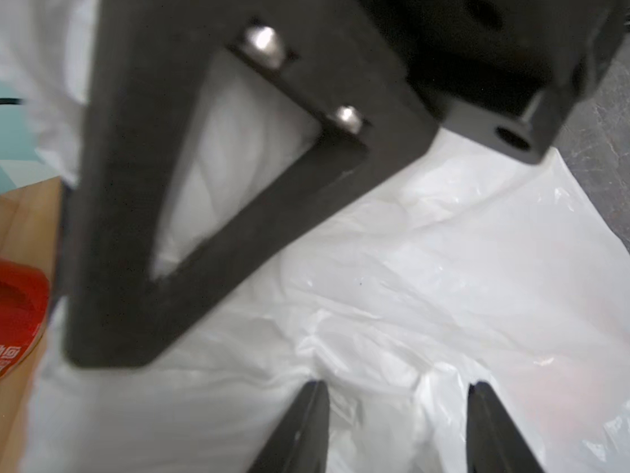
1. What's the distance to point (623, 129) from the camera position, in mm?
285
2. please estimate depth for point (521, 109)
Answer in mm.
54
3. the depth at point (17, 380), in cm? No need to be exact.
27
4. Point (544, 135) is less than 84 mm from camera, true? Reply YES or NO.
YES.
